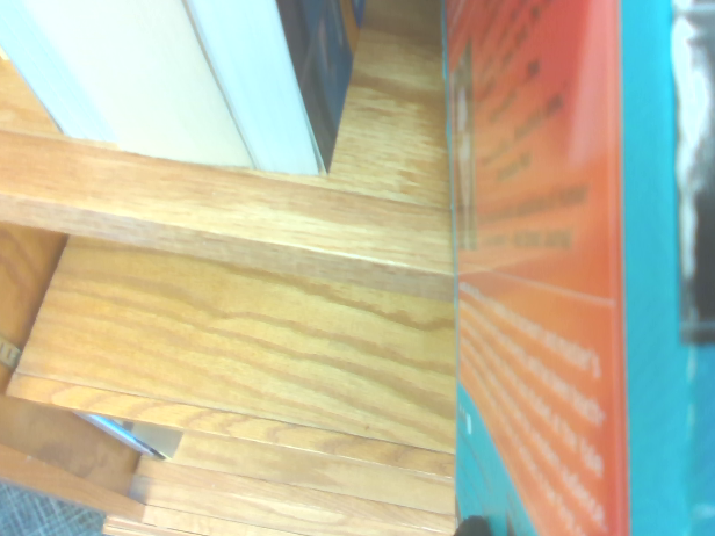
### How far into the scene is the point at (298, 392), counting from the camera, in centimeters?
~49.7 centimeters

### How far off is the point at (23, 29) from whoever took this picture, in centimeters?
~15.4 centimeters

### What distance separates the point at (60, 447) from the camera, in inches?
~24.0 inches

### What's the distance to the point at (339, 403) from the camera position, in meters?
~0.495 meters

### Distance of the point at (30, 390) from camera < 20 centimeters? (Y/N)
N

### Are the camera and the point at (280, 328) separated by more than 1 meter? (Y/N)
N

